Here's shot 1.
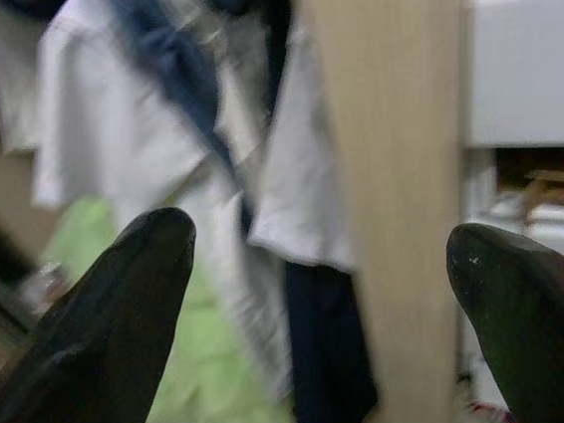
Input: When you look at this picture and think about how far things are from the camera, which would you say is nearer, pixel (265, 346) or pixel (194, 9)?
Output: pixel (194, 9)
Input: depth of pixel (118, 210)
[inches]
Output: 16.5
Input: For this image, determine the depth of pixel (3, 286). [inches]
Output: 33.8
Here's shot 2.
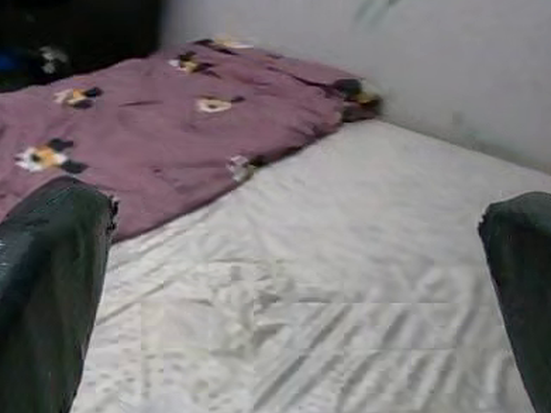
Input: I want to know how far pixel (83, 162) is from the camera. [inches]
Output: 39.5
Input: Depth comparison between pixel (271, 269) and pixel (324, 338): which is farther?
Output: pixel (271, 269)
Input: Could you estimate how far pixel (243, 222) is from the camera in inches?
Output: 37.1
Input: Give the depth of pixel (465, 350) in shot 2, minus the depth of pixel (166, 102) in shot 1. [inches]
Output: 14.9
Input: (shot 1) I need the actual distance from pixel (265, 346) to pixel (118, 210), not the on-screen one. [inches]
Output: 8.8
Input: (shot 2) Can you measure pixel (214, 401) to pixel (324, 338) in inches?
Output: 6.7
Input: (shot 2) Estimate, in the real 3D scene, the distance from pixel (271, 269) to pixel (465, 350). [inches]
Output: 10.9
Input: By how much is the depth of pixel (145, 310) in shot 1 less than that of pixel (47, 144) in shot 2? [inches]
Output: 38.6
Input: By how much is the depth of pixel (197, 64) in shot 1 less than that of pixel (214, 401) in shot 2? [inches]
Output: 8.6
